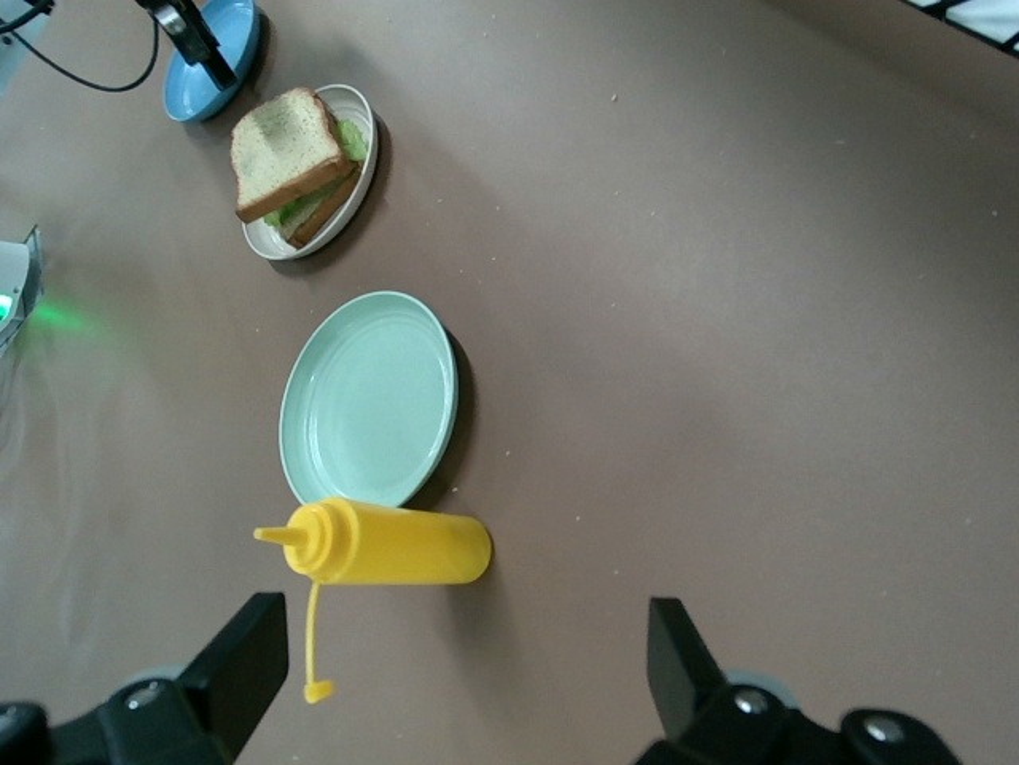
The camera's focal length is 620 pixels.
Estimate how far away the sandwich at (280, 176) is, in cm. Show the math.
Real size ≈ 14.1 cm
Endpoints: (244, 222), (330, 113)
Apparent size = sqrt((330 - 244)^2 + (222 - 113)^2) = 139 px
Distance = focal length * real size / apparent size = 620 * 14.1 / 139 = 62.9 cm
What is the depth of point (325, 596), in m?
0.515
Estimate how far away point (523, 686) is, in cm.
40.0
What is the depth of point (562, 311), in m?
0.458
